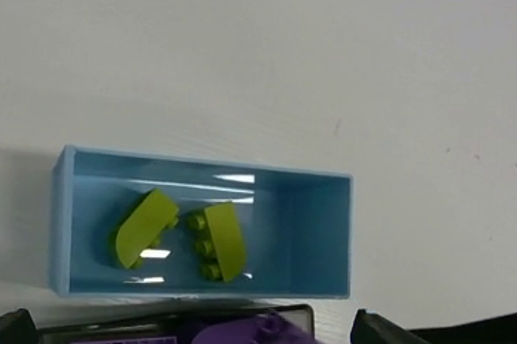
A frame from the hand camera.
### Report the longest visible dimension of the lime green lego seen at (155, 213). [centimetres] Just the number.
4.7

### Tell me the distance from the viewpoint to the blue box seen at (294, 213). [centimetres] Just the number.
38.6

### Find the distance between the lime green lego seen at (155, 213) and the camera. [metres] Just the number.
0.323

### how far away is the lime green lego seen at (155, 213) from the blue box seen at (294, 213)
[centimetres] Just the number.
10.9

